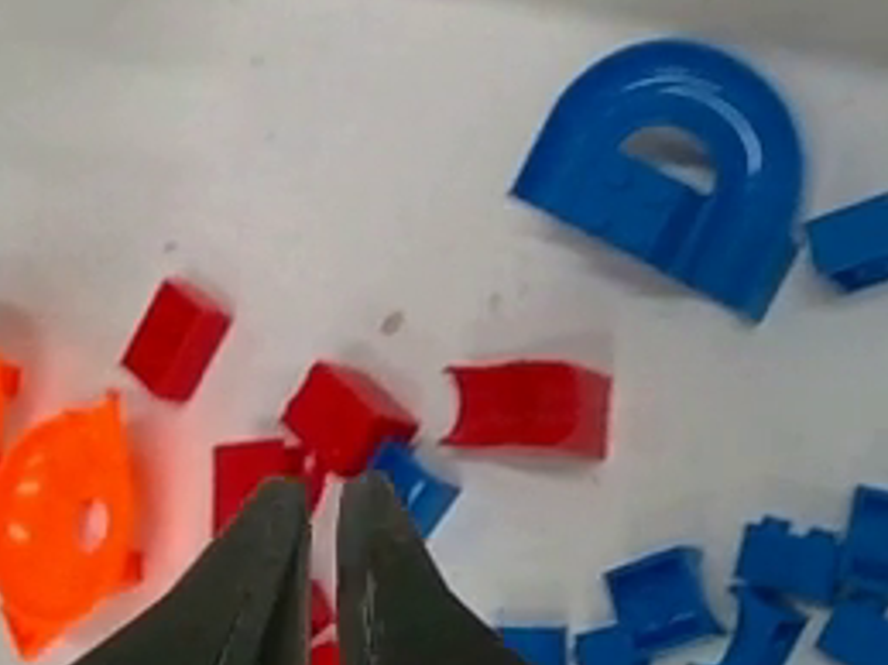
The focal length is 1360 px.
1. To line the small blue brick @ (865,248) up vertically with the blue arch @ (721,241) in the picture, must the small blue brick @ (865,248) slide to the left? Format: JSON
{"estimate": "yes"}
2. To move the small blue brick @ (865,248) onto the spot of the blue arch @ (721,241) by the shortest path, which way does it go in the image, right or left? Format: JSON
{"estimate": "left"}
